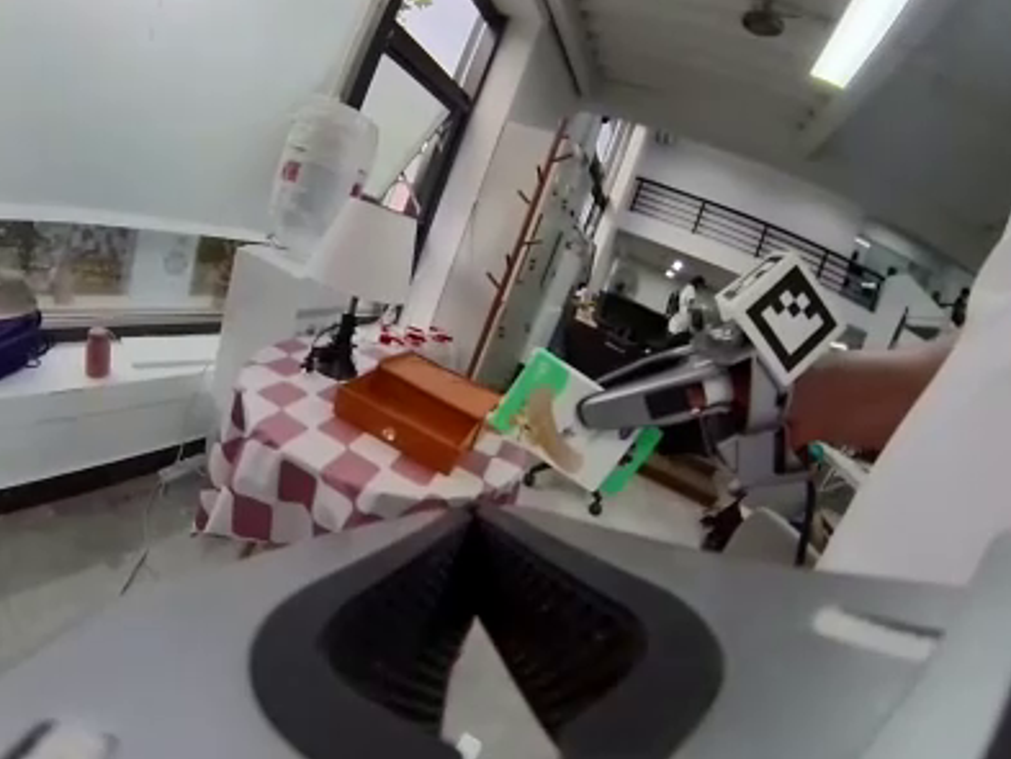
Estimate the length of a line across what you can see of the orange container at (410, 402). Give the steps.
Real span ≈ 25.0 cm
Edge pixels: (364, 375), (473, 437)
Span in pixels = √((473 − 364)² + (437 − 375)²) = 125 px
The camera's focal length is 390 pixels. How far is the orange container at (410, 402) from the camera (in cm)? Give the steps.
Depth = focal length × real span ÷ span in pixels = 390 × 25.0 ÷ 125 = 78.0 cm
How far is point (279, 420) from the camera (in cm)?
57.9
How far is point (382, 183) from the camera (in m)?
2.199
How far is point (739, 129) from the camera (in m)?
2.621
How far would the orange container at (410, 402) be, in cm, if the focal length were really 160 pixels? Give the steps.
Depth = focal length × real span ÷ span in pixels = 160 × 25.0 ÷ 125 = 32.0 cm
